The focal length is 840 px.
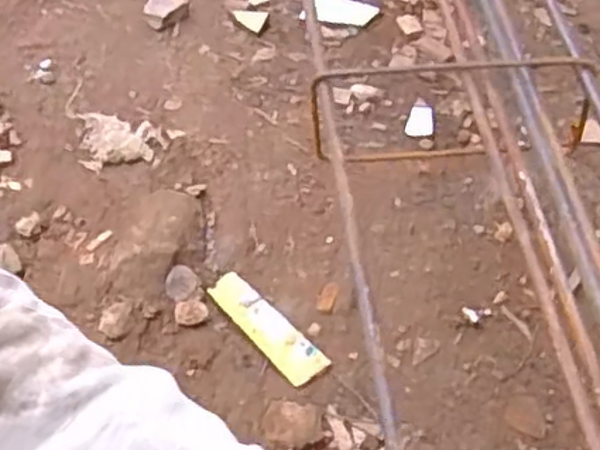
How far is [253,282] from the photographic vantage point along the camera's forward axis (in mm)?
680

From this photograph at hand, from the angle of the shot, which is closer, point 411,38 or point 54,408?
point 54,408

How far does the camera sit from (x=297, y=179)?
2.486 ft

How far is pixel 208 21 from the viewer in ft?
2.924

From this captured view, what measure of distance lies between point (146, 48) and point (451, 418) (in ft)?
1.596

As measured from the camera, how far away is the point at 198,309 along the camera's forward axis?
65.8cm

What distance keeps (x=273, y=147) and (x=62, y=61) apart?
0.234 metres

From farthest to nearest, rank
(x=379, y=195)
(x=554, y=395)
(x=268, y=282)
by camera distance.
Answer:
1. (x=379, y=195)
2. (x=268, y=282)
3. (x=554, y=395)

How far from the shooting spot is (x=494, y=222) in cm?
72.1

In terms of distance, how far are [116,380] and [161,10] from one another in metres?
0.622

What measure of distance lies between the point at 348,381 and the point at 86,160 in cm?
32.0

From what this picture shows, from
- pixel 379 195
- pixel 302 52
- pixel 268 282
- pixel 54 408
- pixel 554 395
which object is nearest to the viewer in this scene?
pixel 54 408

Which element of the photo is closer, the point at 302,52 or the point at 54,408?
the point at 54,408

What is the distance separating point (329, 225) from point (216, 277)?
0.362ft

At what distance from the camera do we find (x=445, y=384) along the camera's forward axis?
0.626m

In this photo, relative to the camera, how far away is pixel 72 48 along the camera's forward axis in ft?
2.791

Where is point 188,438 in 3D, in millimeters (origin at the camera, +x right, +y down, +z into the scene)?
(-43, 83, 327)

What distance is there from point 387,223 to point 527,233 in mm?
244

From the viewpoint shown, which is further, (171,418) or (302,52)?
(302,52)

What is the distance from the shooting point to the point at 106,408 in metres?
0.328

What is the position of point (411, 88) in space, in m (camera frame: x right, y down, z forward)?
(0.113, -0.138, 0.839)

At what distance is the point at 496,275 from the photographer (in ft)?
2.255

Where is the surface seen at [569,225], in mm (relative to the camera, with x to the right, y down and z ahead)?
(160, 0, 489)
